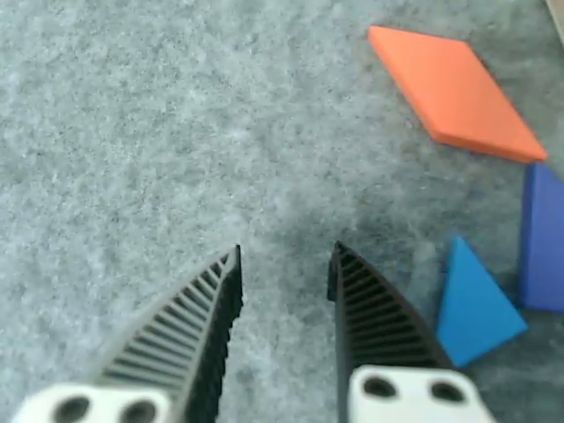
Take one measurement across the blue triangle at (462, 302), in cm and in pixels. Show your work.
Actual span ≈ 2.1 cm
Opposite edges: (439, 319), (494, 281)
Span in the image = sqrt((494 - 439)^2 + (319 - 281)^2) = 67 px
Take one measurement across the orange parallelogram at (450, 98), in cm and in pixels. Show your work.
Actual span ≈ 2.6 cm
Opposite edges: (421, 119), (487, 72)
Span in the image = sqrt((487 - 421)^2 + (119 - 72)^2) = 81 px
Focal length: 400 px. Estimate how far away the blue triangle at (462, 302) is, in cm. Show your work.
Distance = focal length * actual span / span in the image = 400 * 2.1 / 67 = 12.5 cm
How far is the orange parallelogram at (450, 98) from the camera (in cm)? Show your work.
Distance = focal length * actual span / span in the image = 400 * 2.6 / 81 = 12.8 cm
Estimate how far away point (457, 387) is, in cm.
7.3
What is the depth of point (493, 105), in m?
0.133
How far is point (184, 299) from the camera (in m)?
0.103
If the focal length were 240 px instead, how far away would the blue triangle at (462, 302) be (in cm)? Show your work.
Distance = focal length * actual span / span in the image = 240 * 2.1 / 67 = 7.5 cm
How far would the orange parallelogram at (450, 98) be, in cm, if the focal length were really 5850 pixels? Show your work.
Distance = focal length * actual span / span in the image = 5850 * 2.6 / 81 = 187.8 cm
